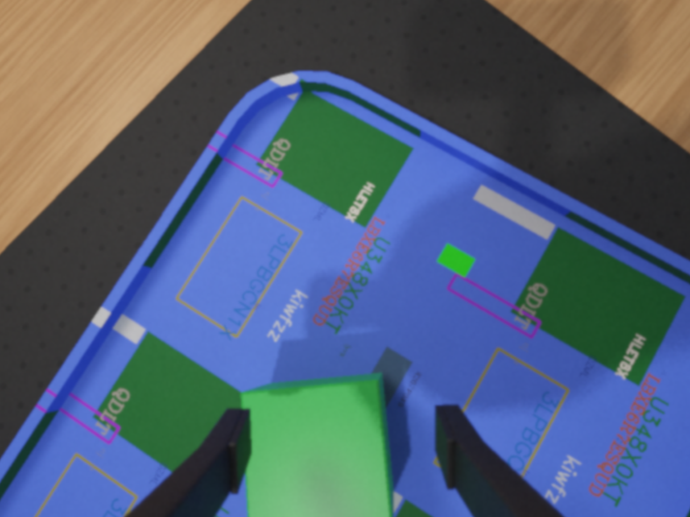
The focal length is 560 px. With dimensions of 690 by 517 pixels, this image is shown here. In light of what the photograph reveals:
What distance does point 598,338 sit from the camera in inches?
8.57

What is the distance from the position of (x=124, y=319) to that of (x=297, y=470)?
104 mm

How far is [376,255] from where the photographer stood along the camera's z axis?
0.755 feet

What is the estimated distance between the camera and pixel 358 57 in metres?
0.25

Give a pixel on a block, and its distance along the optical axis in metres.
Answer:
[318, 458], 0.177 metres

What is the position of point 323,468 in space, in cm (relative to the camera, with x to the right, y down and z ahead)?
(-0.6, 6.5, 17.7)

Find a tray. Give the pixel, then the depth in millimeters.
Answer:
[414, 298], 226 millimeters

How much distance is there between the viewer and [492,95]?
23.9cm

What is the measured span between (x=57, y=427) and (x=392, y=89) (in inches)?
7.76

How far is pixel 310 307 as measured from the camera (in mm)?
230

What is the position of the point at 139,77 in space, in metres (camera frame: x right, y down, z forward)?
(-0.093, -0.082, 0.256)

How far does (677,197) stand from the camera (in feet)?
0.74

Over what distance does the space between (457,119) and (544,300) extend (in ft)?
0.28

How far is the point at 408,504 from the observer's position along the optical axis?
21.5 centimetres

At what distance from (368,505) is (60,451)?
0.13 metres

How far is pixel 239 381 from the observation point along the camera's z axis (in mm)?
228
